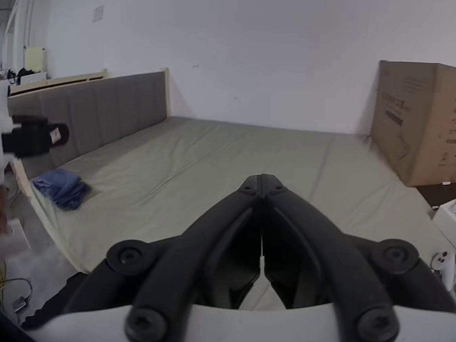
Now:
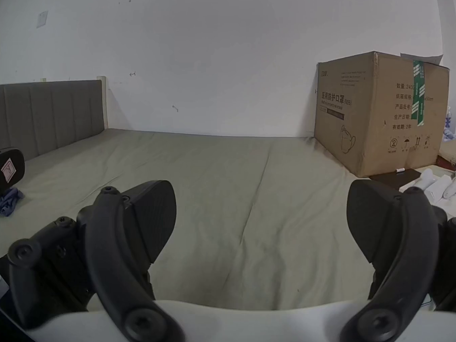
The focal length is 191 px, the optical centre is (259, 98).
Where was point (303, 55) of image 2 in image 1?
[365, 52]
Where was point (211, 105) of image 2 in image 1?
[273, 98]
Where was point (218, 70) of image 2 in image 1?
[280, 65]
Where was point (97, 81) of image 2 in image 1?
[161, 73]
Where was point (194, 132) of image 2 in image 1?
[255, 123]
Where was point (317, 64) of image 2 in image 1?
[379, 62]
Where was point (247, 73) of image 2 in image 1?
[309, 68]
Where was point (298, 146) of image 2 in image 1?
[355, 145]
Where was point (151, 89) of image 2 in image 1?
[214, 81]
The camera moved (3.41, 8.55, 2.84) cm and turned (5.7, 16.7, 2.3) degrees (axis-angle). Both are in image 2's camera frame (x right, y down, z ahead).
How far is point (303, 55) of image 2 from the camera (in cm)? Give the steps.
Match in image 1: (365, 52)
Lens distortion: too large to triangulate
Estimated depth ≈ 120.8 cm
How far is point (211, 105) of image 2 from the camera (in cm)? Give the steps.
Match in image 1: (273, 98)
Lens distortion: small
With the camera's turn undone = (273, 98) rotated by (-5.7, -16.7, -2.3) degrees = (217, 118)
Disparity in y = 118 - 105 = 13 px
Pixels from centre = 118 - 98 = 20 px
Depth = (focal length · move down - pixels from centre · move ahead) / disparity = (191 · 8.55 - 20 · 2.84) / 13 = (1633.05 - 56.8) / 13 = 1576.25 / 13 = 121.2 cm
